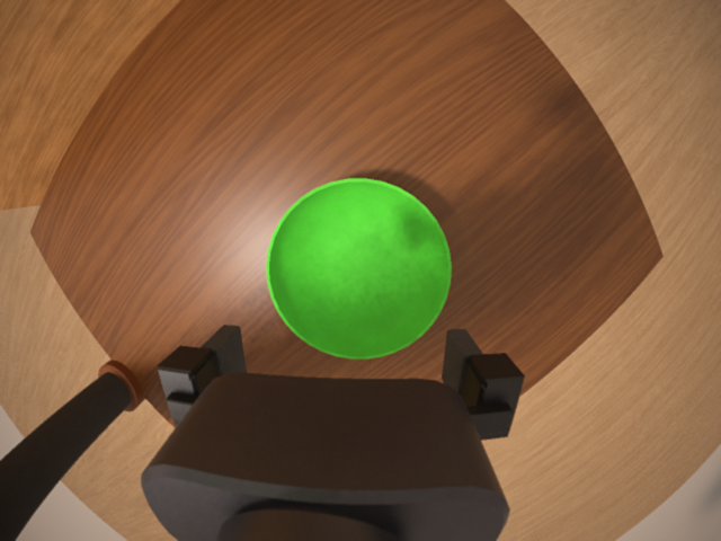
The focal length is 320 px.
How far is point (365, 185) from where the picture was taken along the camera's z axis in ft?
0.964

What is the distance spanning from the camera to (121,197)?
0.344 metres

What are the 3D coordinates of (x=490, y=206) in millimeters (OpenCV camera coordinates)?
(144, -71, 334)

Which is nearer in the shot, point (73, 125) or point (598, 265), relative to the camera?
point (598, 265)

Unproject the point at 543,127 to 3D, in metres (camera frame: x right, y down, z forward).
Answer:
(0.213, -0.166, 0.309)

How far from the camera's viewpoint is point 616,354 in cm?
137.4

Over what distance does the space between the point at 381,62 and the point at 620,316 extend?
1764mm

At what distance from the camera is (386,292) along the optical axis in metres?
0.355

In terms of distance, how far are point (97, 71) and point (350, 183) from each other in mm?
478

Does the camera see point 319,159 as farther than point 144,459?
No

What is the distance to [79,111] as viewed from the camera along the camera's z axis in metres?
0.355

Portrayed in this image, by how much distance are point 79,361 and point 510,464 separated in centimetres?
283.9

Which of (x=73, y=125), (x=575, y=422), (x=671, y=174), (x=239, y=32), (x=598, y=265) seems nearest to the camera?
(x=239, y=32)

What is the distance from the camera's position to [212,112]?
0.319 metres

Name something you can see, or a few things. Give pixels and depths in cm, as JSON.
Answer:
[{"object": "bowl", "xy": [358, 268], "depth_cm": 35.1}]

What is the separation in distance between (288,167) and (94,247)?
1.066 ft

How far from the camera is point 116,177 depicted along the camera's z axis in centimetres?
33.8

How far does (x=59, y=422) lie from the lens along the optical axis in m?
0.247
